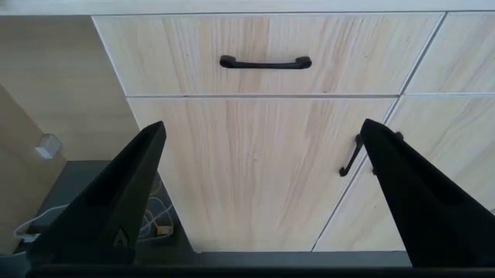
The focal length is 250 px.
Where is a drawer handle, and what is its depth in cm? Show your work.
Location: (266, 62)
Opposite edges: (220, 61), (312, 63)
Span in pixels = sqrt((312 - 220)^2 + (63 - 61)^2) = 92 px
Physical span: about 13.1 cm
Depth = focal length * physical span / span in pixels = 250 * 13.1 / 92 = 35.6 cm
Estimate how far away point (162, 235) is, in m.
1.090
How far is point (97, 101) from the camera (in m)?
1.039
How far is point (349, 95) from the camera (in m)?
0.428
